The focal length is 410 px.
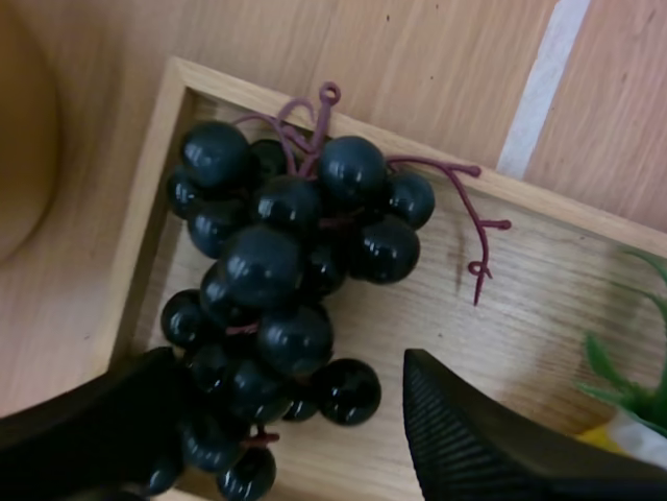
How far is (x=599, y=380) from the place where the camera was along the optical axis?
16.4 cm

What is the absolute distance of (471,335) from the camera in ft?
0.534

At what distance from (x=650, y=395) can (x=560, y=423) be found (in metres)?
0.040

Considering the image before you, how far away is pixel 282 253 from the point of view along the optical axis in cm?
9.7

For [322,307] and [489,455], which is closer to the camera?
[489,455]

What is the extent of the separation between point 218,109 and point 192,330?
81mm

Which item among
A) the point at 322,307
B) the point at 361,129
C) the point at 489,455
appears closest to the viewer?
the point at 489,455

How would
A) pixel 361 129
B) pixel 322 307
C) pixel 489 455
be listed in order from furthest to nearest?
pixel 361 129
pixel 322 307
pixel 489 455

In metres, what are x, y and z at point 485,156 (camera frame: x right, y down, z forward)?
(0.060, -0.040, 0.161)

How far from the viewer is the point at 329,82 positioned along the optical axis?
0.516ft

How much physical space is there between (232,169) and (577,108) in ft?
0.447

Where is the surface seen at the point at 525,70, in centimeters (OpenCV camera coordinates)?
(7.4, -7.2, 15.7)

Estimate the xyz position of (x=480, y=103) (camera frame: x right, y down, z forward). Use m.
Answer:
(0.057, -0.060, 0.159)

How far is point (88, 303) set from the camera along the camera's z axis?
173mm

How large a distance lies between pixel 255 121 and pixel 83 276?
0.326ft

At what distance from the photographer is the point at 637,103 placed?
0.158 metres

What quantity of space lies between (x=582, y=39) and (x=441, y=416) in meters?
0.155

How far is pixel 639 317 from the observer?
0.161 metres

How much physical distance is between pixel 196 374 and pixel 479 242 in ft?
0.369

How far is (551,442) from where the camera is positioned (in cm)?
6.3

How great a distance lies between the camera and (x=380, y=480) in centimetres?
17.2

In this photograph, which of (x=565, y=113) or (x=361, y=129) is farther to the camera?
(x=565, y=113)
